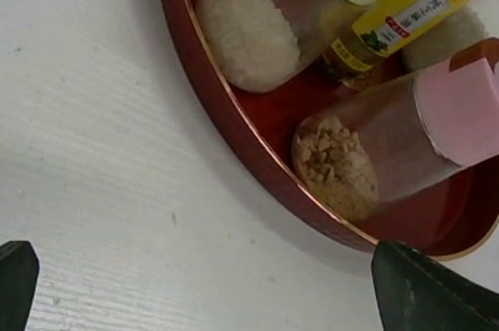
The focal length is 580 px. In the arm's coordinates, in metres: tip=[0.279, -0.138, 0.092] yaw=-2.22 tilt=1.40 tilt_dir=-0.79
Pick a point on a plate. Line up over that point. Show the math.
Plate: pixel (453, 217)
Where the gripper would land: (65, 317)
Gap right in the picture ≈ 0.254 m
Gap up in the picture ≈ 0.104 m
Picture right, in the arm's axes = (cos(yaw), sin(yaw)) = (cos(-2.22), sin(-2.22)) = (-0.605, -0.797)
Picture up, in the arm's axes = (-sin(yaw), cos(yaw)) = (0.797, -0.605)
Move = gap right × picture right + gap up × picture up = 0.254 × (-0.605, -0.797) + 0.104 × (0.797, -0.605) = (-0.071, -0.265) m
Target = tip + move = (0.279, -0.138) + (-0.071, -0.265) = (0.208, -0.403) m
Distance to move = √((-0.071)² + (-0.265)²) = 0.274 m
Lined up before moving (within 0.02 m)? 0.274 ≥ 0.02, so no
